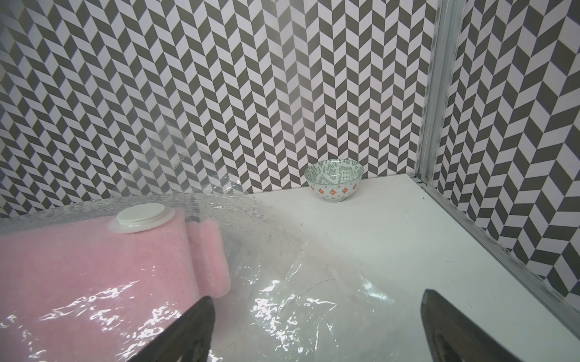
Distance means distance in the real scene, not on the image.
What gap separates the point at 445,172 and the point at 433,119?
0.365ft

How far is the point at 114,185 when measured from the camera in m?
0.49

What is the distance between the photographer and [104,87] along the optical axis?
404 millimetres

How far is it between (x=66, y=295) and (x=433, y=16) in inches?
24.28

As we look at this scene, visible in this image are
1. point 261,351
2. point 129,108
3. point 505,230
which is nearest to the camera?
point 261,351

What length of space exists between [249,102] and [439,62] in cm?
38.3

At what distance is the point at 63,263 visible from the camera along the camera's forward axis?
0.17 m

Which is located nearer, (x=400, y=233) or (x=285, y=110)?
(x=400, y=233)

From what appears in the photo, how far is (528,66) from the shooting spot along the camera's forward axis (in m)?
0.27

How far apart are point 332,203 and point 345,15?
33.0cm

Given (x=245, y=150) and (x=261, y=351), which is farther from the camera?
(x=245, y=150)

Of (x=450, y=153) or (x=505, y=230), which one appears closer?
(x=505, y=230)

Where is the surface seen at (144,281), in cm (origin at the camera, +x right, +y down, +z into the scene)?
(-13.1, 8.2, 18.0)

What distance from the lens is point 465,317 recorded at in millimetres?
70

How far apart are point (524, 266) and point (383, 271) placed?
206mm

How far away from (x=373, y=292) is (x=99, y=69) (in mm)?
592

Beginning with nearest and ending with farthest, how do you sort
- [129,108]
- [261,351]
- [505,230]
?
[261,351]
[505,230]
[129,108]

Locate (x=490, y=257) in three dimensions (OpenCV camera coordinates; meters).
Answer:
(0.280, 0.098, 0.286)

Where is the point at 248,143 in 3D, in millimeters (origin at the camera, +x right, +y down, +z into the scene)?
(-98, -83, 463)

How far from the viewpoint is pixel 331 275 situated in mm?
277

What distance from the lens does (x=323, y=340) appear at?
0.669 feet

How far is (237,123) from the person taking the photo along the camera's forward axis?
44.5 cm

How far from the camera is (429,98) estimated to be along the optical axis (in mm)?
425
